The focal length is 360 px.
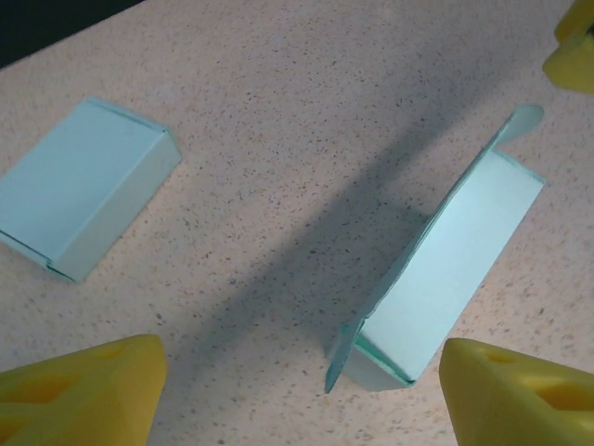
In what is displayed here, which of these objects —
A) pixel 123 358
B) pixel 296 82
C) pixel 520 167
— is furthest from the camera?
pixel 296 82

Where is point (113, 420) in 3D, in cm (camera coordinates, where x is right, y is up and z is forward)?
(-3.6, -3.9, 7.0)

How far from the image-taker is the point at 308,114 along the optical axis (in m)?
0.388

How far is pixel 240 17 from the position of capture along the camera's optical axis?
1.566 ft

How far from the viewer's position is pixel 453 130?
36.9 cm

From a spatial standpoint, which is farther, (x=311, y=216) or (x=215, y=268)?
(x=311, y=216)

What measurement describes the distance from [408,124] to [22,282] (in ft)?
1.287

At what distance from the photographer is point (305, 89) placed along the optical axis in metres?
0.407

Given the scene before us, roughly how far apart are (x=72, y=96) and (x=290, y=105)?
25.9 centimetres

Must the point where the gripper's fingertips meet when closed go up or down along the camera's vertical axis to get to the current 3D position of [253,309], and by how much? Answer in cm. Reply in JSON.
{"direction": "down", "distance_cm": 3.6}

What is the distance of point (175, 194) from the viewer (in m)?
0.346

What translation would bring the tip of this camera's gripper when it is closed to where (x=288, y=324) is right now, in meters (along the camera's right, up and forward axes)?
(-0.008, -0.046, 0.189)

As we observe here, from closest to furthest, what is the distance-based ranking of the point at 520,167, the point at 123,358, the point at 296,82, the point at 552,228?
the point at 123,358 → the point at 520,167 → the point at 552,228 → the point at 296,82

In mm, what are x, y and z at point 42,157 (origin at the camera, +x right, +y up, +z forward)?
(-228, 58, 319)

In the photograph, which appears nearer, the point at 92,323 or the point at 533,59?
the point at 92,323

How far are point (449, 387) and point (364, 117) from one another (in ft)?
1.089

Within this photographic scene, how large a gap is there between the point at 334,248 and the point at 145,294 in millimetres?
164

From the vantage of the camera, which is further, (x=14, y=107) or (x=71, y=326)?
(x=14, y=107)

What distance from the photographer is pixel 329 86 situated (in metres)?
0.407

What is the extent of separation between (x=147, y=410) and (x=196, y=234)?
24.8cm

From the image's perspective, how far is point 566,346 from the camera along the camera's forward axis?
265 millimetres

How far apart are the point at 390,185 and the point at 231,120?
0.182 m

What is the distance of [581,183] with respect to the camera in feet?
1.086

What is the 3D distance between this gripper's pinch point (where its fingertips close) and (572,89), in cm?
18.6

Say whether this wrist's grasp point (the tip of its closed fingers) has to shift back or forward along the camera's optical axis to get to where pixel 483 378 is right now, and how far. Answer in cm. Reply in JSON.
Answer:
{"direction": "back", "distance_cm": 2.0}

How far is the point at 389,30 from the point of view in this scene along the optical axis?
17.74 inches

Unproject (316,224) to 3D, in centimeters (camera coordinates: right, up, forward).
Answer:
(1.8, -0.2, 32.4)
